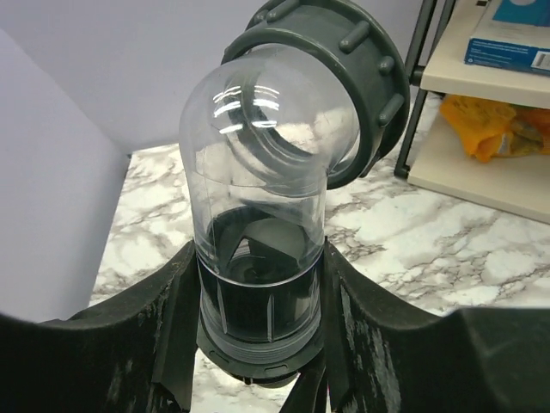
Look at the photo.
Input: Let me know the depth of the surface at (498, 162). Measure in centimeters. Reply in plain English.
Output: The surface at (498, 162) lies at roughly 54.9 cm from the camera.
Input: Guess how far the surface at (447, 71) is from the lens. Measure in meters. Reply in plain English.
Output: The distance from the camera to the surface at (447, 71) is 0.404 m.
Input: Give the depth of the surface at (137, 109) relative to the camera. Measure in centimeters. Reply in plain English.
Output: From the lens, the surface at (137, 109) is about 73.8 cm away.
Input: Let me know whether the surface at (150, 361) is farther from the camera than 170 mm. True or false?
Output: false
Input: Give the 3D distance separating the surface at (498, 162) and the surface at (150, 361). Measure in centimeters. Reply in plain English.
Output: A straight line from the surface at (498, 162) to the surface at (150, 361) would be 62.6 cm long.
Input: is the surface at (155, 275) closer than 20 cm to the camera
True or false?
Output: true
